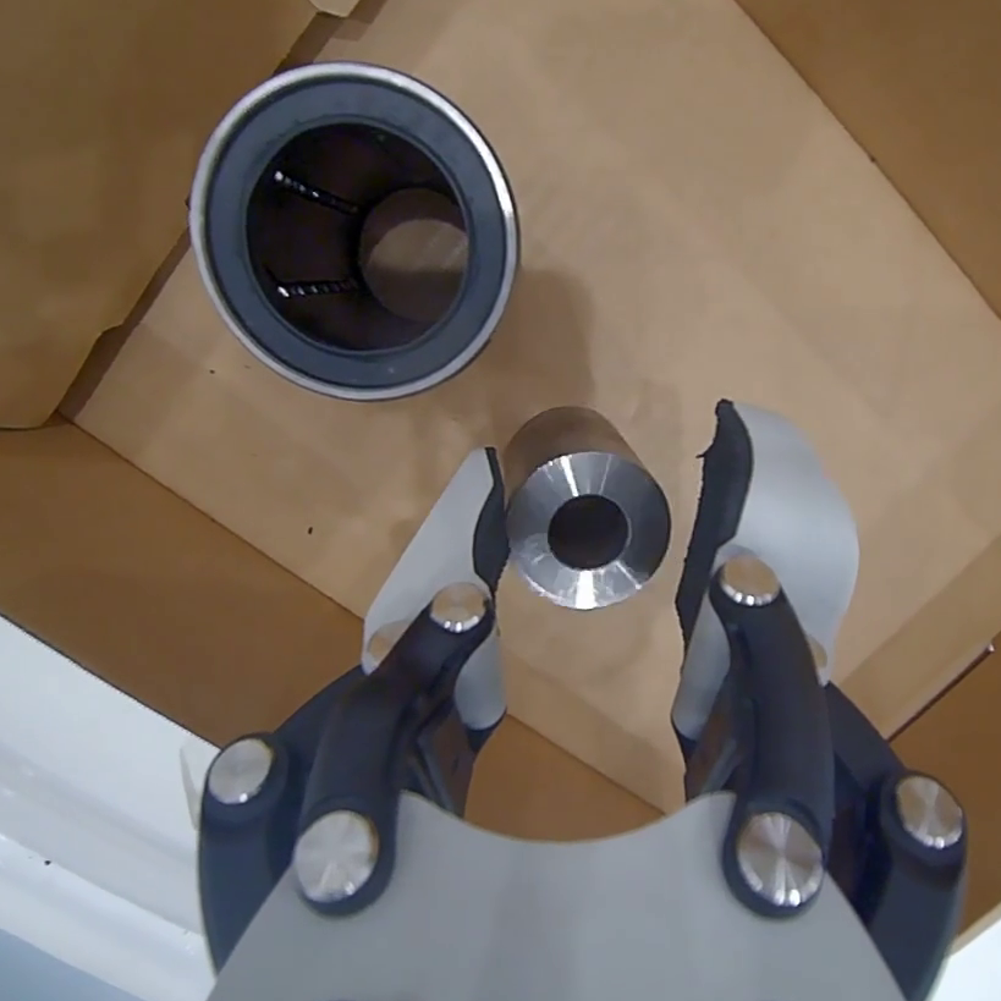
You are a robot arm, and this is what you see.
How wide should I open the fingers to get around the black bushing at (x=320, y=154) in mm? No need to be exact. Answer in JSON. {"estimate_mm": 50}
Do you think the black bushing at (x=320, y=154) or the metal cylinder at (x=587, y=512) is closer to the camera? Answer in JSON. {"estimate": "black bushing"}
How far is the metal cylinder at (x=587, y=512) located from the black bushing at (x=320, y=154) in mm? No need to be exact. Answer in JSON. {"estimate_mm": 82}
